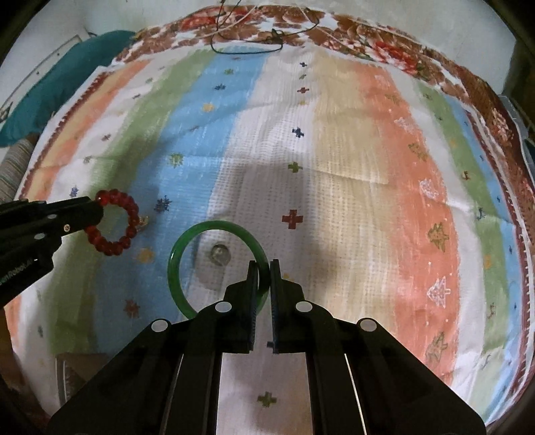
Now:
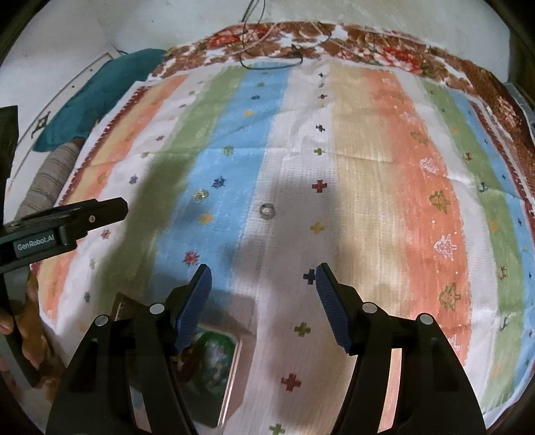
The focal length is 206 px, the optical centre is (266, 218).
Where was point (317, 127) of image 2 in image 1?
[294, 131]
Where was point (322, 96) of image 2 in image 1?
[302, 90]
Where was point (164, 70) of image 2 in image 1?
[129, 54]
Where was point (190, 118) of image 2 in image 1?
[140, 113]
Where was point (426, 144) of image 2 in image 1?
[425, 160]
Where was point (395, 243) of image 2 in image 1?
[385, 298]
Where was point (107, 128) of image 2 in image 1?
[62, 121]
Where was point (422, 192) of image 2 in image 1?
[420, 226]
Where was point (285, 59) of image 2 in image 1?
[263, 44]
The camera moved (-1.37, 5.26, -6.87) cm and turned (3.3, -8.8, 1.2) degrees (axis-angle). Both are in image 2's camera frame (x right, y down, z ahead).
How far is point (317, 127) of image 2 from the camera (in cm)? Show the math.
In image 1: (294, 131)
Lens distortion: too large to triangulate
Depth by eye ≈ 30.7 cm
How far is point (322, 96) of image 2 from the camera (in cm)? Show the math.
In image 1: (302, 90)
Lens distortion: too large to triangulate
Depth by eye ≈ 35.4 cm
